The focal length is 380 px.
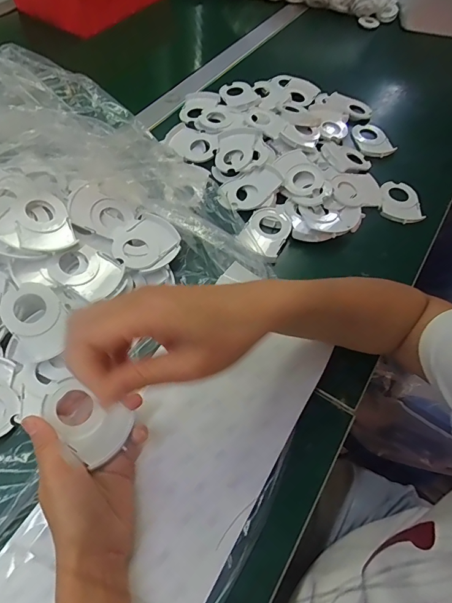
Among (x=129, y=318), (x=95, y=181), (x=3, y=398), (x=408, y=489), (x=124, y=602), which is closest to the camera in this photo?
(x=129, y=318)

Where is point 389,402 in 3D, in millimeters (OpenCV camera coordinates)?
(301, 187, 711)

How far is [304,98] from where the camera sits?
2.134 feet

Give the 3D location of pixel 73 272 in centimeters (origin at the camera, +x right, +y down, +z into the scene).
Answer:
(-16.7, -3.2, 42.0)

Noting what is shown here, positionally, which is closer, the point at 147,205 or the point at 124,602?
the point at 124,602

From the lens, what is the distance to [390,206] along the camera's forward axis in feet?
1.79

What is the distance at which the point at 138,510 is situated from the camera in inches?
12.79

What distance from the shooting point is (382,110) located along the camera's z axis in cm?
69.3

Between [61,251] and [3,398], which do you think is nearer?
[3,398]

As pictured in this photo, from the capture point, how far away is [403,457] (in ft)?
2.59

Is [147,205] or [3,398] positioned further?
[147,205]

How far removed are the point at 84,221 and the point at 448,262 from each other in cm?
91.2

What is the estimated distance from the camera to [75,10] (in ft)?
2.20

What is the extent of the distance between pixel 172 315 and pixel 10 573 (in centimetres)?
25.9

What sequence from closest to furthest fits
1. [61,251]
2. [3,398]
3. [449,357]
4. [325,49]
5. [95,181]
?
[449,357]
[3,398]
[61,251]
[95,181]
[325,49]

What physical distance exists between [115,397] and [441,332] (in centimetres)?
27.6

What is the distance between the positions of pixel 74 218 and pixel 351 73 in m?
0.72

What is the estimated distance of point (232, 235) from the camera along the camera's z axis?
0.47 meters

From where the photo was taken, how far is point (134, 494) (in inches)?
13.00

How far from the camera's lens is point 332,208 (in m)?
0.52

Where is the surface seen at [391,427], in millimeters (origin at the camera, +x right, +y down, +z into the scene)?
(328, 251, 765)

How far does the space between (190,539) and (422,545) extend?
17.8 centimetres

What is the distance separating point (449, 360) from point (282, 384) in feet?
0.48
